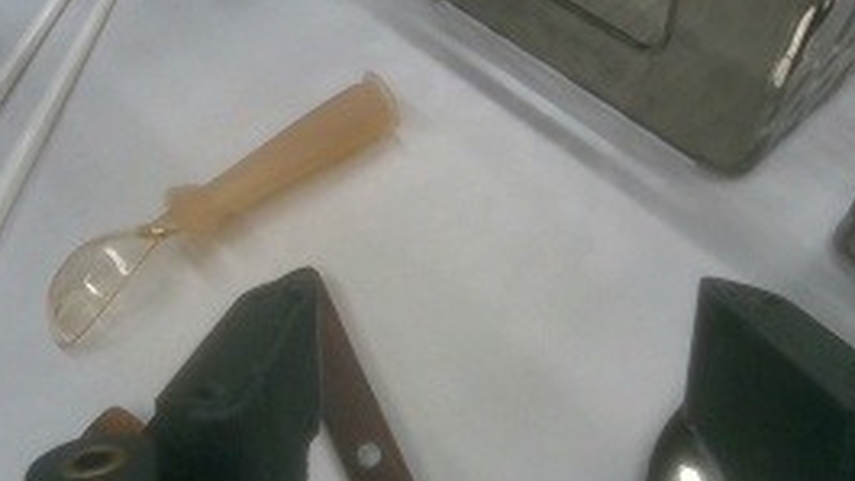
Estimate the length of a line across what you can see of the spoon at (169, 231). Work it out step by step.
Real size ≈ 12.6 cm
Edge pixels: (49, 312), (388, 87)
Apparent size = √((388 − 49)² + (312 − 87)²) = 407 px
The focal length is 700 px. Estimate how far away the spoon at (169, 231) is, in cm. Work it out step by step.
Depth = focal length × real size / apparent size = 700 × 12.6 / 407 = 21.7 cm
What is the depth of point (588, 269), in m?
0.208
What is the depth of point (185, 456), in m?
0.066
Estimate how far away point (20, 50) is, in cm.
28.0
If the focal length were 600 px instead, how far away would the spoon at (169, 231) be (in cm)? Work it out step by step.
Depth = focal length × real size / apparent size = 600 × 12.6 / 407 = 18.6 cm
